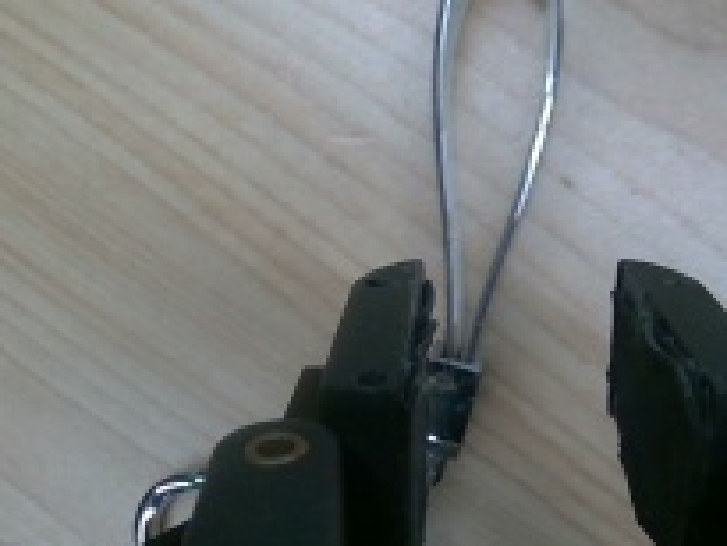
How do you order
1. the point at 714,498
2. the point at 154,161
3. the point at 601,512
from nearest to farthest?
the point at 714,498
the point at 601,512
the point at 154,161

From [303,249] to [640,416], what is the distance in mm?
75

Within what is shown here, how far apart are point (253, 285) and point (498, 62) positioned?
2.38 inches

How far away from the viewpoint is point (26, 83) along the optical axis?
15.7 cm

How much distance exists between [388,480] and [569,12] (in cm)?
9.8

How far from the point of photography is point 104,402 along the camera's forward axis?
0.15m

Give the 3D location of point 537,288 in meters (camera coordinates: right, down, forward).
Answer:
(0.031, 0.003, 0.135)

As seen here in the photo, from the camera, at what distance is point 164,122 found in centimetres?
15.1

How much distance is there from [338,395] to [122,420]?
0.09 metres

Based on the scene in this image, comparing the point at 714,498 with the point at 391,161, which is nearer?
the point at 714,498

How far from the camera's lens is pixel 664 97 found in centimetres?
13.2

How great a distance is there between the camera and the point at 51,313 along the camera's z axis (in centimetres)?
15.3

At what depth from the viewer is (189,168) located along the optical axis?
0.490 feet

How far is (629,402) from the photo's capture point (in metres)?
0.09

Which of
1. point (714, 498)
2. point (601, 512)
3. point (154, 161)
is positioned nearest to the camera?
point (714, 498)

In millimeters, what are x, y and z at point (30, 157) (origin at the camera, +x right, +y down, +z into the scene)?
(-63, -22, 156)

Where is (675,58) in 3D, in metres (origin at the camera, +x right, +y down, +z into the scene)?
(0.056, -0.038, 0.132)

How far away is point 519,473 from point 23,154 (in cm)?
11.1

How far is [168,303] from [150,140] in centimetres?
3.1

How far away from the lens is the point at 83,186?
0.15m

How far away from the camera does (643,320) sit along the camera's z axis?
85mm

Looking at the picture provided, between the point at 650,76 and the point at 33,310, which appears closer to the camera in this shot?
the point at 650,76

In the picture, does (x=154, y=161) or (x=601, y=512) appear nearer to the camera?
(x=601, y=512)
